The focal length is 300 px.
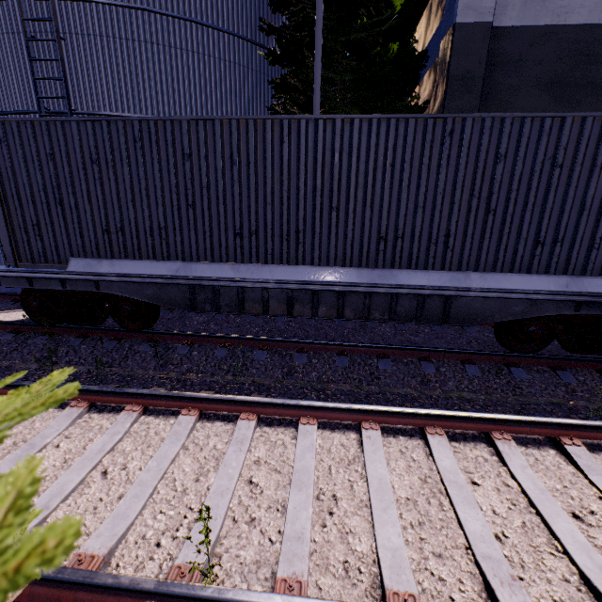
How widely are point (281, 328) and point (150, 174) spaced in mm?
4054

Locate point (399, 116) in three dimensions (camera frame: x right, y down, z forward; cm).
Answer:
(151, -284, 462)

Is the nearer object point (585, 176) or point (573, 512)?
point (573, 512)

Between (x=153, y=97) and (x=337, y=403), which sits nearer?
(x=337, y=403)

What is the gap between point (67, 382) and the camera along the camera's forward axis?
467cm

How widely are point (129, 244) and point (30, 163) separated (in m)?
2.18

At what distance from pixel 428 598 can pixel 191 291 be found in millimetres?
5108

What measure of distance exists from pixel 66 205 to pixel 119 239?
1.15m

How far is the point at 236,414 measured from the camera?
13.3 ft

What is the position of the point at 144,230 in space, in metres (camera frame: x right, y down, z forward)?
(-2.88, -1.29, 5.54)

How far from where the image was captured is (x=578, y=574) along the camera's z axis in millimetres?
2314

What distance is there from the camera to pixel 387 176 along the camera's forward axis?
4.87 meters

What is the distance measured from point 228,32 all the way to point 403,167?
1047 centimetres

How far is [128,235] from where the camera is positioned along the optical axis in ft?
18.4

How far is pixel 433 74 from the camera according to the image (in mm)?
9859

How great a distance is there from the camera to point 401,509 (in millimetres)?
2801

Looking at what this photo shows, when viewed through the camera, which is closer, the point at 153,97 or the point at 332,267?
the point at 332,267

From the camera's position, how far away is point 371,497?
285 cm

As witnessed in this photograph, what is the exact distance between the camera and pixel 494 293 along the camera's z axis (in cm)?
500

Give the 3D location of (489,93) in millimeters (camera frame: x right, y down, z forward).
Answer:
(5223, -5744, 8336)

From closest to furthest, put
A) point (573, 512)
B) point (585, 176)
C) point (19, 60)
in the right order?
point (573, 512), point (585, 176), point (19, 60)

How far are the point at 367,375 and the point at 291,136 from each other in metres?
4.20

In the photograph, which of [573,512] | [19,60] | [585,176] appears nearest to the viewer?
[573,512]
